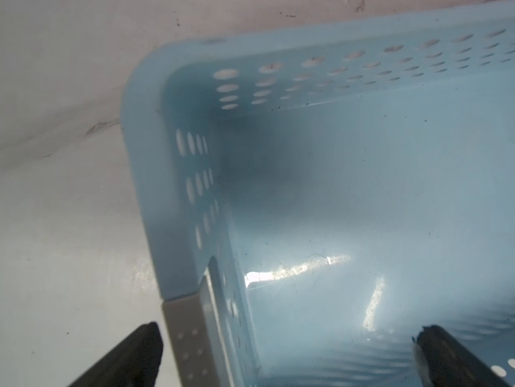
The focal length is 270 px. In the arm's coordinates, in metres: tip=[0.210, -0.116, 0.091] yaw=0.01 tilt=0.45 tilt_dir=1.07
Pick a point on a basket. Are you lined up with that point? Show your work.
Basket: pixel (147, 149)
Going straight down, the gripper lands at: (265, 263)
Gap right in the image ≈ -0.042 m
Gap up in the image ≈ 0.061 m
Image right, in the arm's axes = (cos(yaw), sin(yaw)) = (cos(0.01), sin(0.01)) = (1.000, 0.010)
Image up, in the arm's axes = (-sin(yaw), cos(yaw)) = (-0.010, 1.000)
Move = gap right × image right + gap up × image up = -0.042 × (1.000, 0.010) + 0.061 × (-0.010, 1.000) = (-0.043, 0.061) m
New position = tip + move = (0.210, -0.116) + (-0.043, 0.061) = (0.167, -0.055) m
Length of the move = √((-0.043)² + 0.061²) = 0.075 m
Lined up (within 0.02 m)? 0.075 ≥ 0.02, so no
